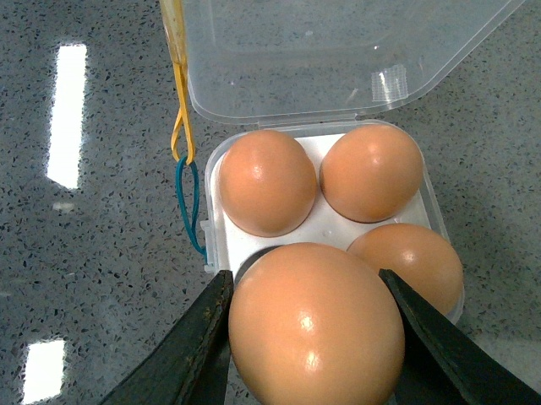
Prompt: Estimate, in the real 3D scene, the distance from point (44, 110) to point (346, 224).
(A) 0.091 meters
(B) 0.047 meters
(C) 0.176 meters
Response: C

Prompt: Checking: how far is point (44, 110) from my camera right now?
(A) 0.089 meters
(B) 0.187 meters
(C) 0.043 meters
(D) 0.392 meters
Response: B

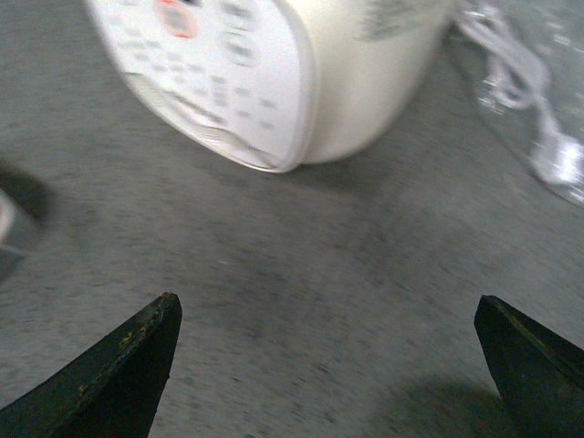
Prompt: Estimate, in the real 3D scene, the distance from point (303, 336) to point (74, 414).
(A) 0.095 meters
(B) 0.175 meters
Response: B

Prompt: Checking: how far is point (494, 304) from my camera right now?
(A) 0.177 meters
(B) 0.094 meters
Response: B

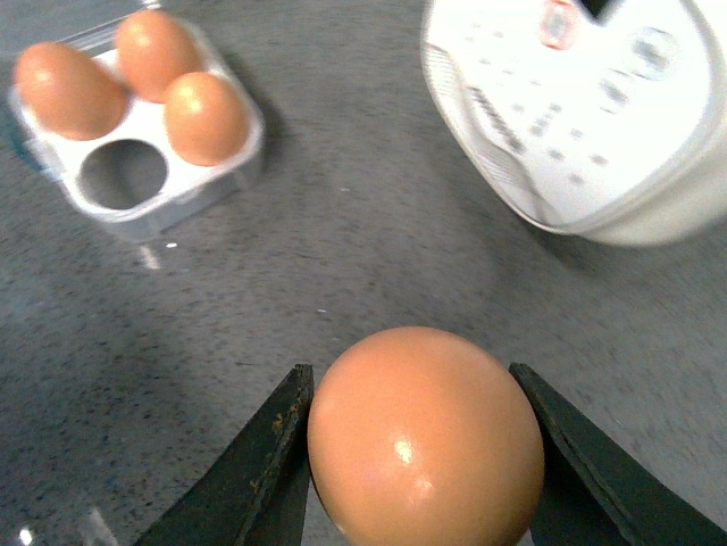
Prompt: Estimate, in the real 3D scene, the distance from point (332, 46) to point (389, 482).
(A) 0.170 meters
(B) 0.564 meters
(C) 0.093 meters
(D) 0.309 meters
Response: D

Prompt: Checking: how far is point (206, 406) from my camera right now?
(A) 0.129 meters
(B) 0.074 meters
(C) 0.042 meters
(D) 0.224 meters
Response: D

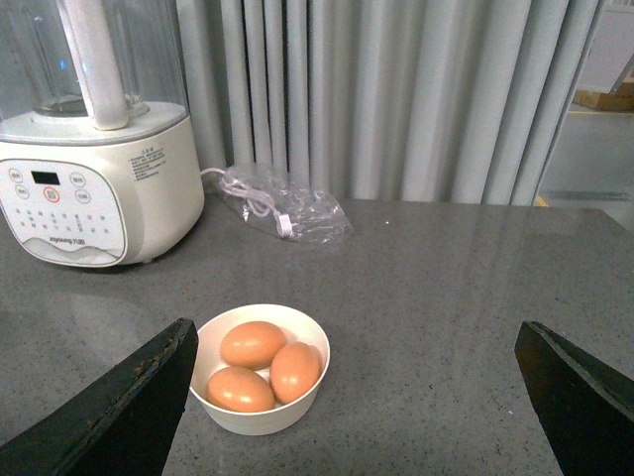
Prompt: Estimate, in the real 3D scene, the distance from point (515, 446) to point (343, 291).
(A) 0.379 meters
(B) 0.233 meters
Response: B

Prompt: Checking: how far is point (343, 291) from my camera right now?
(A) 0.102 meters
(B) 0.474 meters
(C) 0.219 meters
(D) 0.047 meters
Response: B

